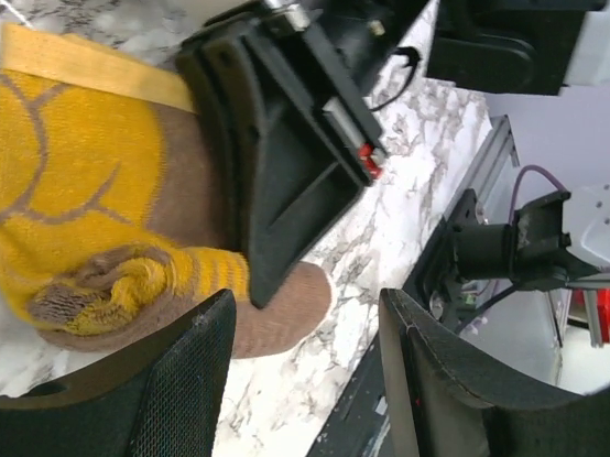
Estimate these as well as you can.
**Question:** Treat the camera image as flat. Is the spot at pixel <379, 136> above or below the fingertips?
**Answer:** The spot at pixel <379, 136> appears above the fingertips in the camera image.

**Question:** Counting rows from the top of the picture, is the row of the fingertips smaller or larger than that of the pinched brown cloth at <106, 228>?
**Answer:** The row number is larger for the fingertips.

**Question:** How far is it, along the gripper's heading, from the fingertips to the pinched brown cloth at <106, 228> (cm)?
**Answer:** Roughly 5.5 cm ahead of the tips.

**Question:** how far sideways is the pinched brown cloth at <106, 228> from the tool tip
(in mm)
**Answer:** Close to 89 mm left.

